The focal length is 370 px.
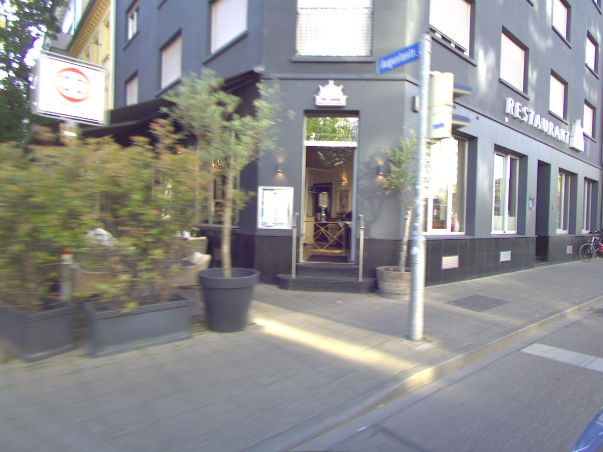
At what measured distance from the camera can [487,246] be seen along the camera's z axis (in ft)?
30.3

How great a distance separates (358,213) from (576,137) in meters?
11.6

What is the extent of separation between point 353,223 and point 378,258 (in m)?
0.88

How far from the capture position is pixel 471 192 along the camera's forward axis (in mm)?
9056

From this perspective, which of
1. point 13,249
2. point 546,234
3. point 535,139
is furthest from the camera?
point 546,234

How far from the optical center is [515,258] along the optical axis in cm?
1051

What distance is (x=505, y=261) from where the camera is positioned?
1001 cm

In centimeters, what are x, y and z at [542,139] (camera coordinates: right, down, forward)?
(766, -265, 1160)

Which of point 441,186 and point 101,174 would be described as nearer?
point 101,174

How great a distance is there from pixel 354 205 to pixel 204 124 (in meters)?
3.71

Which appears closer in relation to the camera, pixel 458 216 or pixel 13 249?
pixel 13 249

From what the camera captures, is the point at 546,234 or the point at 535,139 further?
the point at 546,234

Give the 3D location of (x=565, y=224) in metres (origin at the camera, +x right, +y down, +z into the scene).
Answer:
(10.41, -0.04, 14.36)

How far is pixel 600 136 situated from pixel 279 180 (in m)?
16.7

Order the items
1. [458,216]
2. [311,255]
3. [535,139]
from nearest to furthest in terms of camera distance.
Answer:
[311,255]
[458,216]
[535,139]

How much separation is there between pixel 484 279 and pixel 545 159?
20.1 ft

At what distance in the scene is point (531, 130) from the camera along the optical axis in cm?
1117

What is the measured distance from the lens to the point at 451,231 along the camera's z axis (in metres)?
8.67

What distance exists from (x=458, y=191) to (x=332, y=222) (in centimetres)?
429

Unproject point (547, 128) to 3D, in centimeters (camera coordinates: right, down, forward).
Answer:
(790, -302, 1171)

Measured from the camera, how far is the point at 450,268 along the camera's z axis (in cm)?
816

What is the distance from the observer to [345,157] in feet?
31.7

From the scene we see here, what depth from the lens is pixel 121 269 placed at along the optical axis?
370cm
